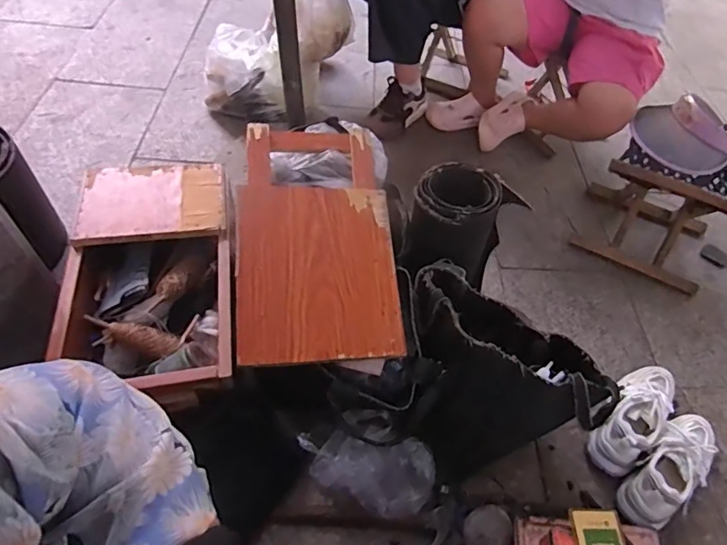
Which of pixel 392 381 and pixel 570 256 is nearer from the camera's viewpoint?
pixel 392 381

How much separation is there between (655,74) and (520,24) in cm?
31.2

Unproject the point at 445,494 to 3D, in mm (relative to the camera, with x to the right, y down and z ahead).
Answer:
(128, 344, 752)

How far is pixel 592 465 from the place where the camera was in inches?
30.83

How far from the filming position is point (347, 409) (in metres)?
0.756

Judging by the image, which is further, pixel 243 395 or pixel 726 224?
pixel 726 224

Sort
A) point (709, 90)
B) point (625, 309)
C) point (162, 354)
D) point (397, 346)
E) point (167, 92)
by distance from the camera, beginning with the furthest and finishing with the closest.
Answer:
point (709, 90), point (167, 92), point (625, 309), point (162, 354), point (397, 346)

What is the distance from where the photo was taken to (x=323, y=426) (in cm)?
79.4

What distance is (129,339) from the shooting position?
80.3 cm

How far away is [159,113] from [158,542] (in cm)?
119.6

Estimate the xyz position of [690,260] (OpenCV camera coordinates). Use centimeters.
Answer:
(74.1, -2.8, 104.9)

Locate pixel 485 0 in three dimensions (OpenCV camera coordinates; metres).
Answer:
(0.254, -0.561, 0.994)

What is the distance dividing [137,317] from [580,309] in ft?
2.672

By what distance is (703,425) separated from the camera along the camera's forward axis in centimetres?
76.6

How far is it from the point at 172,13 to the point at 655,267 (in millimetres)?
1531

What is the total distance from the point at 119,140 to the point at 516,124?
957 mm

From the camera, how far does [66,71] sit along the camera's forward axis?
1.359 meters

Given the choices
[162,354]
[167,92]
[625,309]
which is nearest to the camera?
[162,354]

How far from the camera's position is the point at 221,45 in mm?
1193

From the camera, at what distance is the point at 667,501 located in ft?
2.222

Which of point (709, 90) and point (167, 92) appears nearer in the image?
point (167, 92)

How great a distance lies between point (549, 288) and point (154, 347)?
2.454ft

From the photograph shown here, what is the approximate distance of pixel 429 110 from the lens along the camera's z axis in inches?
51.32
